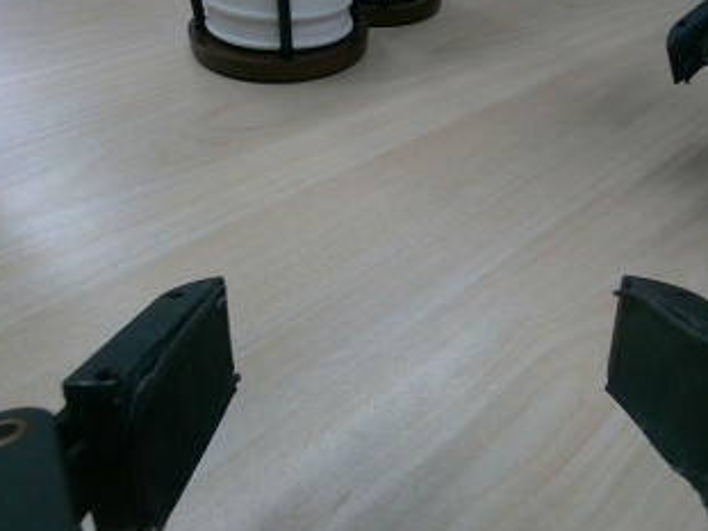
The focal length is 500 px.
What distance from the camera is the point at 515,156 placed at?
0.760 ft

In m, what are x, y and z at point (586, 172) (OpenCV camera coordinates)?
(0.108, -0.044, 0.224)

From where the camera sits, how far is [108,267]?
0.589 ft

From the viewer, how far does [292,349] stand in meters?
0.16

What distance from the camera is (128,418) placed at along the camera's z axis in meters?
0.07

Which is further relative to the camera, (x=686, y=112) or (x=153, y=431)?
(x=686, y=112)

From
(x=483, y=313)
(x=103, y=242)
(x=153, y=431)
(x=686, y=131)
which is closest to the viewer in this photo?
(x=153, y=431)

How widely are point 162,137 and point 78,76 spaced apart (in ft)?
0.28

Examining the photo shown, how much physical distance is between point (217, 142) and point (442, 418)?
6.49 inches

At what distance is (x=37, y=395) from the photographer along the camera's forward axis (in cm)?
14.5

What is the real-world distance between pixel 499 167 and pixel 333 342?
121mm

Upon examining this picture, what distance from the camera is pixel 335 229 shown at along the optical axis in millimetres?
195

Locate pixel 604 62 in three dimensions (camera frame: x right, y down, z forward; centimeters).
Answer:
(15.9, -12.8, 30.2)

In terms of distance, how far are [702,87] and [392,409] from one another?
285 millimetres

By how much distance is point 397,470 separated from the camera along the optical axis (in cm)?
13.0

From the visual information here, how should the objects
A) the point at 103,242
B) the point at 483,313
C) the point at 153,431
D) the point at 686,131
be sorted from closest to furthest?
the point at 153,431 → the point at 483,313 → the point at 103,242 → the point at 686,131

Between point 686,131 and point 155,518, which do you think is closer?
point 155,518

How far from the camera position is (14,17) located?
13.03 inches

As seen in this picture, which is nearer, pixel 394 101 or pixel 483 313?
pixel 483 313

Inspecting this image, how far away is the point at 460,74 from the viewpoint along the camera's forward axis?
0.943 ft

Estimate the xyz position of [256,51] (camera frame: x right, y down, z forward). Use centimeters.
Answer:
(-5.3, -11.6, 27.1)

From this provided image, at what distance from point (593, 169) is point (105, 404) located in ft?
0.74

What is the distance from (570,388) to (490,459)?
36 millimetres
